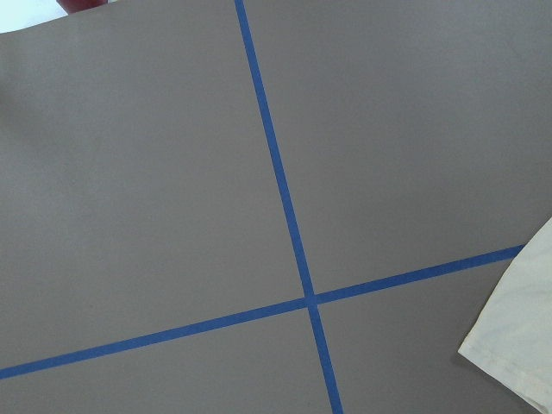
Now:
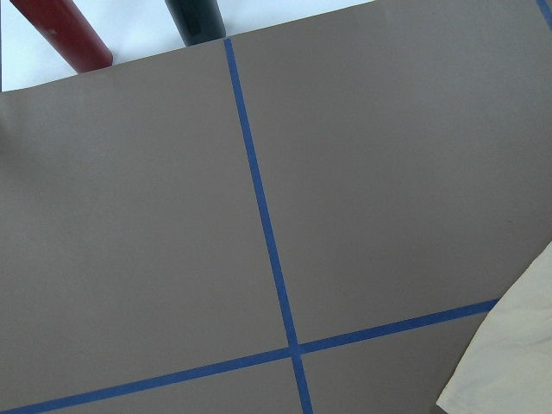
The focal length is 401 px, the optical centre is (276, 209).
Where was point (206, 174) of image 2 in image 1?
[213, 120]
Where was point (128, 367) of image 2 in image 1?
[140, 320]
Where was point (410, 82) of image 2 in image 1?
[432, 15]
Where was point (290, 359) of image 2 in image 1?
[306, 309]
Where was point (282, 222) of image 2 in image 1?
[296, 169]
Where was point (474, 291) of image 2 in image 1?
[499, 238]
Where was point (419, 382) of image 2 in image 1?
[441, 330]
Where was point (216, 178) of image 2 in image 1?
[224, 123]
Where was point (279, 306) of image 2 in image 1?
[294, 256]
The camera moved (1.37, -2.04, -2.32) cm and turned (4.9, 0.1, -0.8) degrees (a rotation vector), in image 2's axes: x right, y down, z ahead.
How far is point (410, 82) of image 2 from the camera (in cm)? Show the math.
Same point in image 1: (432, 15)
Lens distortion: small
Corrected for the turn = (432, 15) rotated by (-4.9, -0.1, 0.8) degrees = (428, 58)
Shift in y = 58 - 82 = -24 px
Pixels from centre = 58 - 209 = -151 px
Depth = (focal length * move down - pixels from centre * move ahead) / shift = (401 * (-2.04) - (-151) * (-2.32)) / (-24) = (-818.04 - 350.32) / (-24) = -1168.36 / (-24) = 48.7 cm
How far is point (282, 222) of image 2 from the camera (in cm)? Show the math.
Same point in image 1: (296, 169)
Lens distortion: small
Corrected for the turn = (296, 169) rotated by (-4.9, -0.1, 0.8) degrees = (296, 204)
Shift in y = 204 - 222 = -18 px
Pixels from centre = 204 - 209 = -5 px
Depth = (focal length * move down - pixels from centre * move ahead) / shift = (401 * (-2.04) - (-5) * (-2.32)) / (-18) = (-818.04 - 11.6) / (-18) = -829.64 / (-18) = 46.1 cm
